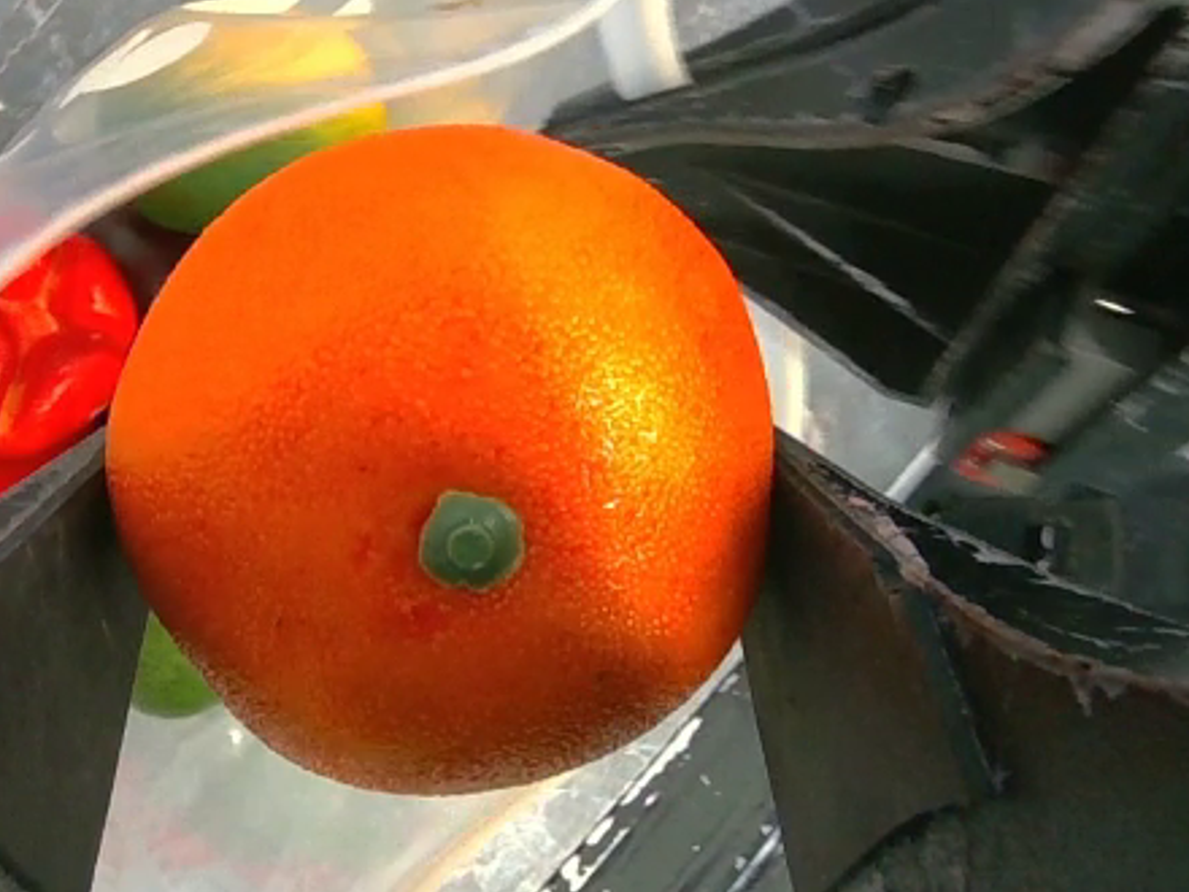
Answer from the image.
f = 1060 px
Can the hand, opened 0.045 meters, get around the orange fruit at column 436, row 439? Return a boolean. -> false
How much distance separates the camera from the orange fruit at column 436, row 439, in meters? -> 0.098
